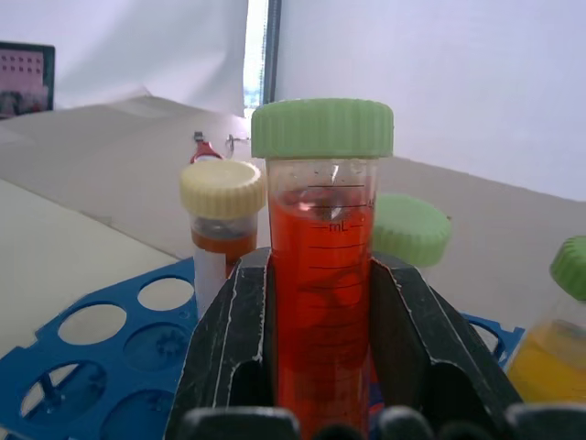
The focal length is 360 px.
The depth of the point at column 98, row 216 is 34 centimetres.
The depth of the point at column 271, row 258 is 9 centimetres.
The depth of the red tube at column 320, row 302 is 8 centimetres.
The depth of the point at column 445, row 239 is 12 centimetres.
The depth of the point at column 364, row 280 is 8 centimetres.
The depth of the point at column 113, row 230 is 32 centimetres.
